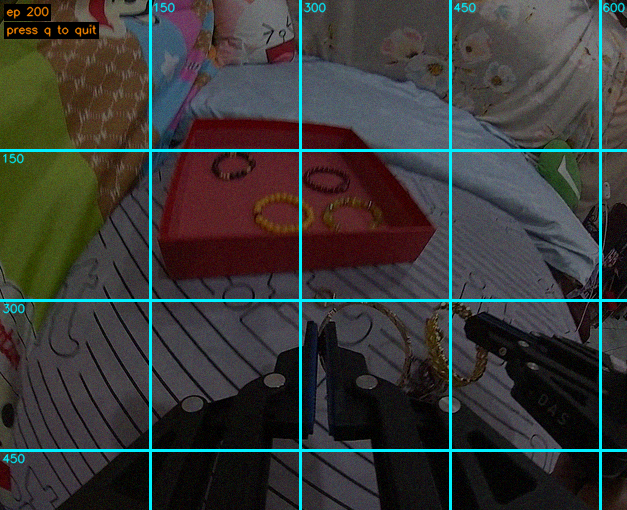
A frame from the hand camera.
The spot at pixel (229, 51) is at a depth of 609 mm.
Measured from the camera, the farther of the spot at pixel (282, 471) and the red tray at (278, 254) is the red tray at (278, 254).
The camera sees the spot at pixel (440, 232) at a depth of 325 mm.
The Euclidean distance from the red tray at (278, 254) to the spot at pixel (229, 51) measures 775 mm.
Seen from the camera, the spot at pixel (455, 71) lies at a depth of 846 mm.
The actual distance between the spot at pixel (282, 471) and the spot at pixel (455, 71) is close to 1348 mm.
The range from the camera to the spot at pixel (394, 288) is 241 mm.
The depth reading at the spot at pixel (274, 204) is 287 mm.
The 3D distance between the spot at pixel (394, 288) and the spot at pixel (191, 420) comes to 215 mm.
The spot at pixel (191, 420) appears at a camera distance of 55 mm.
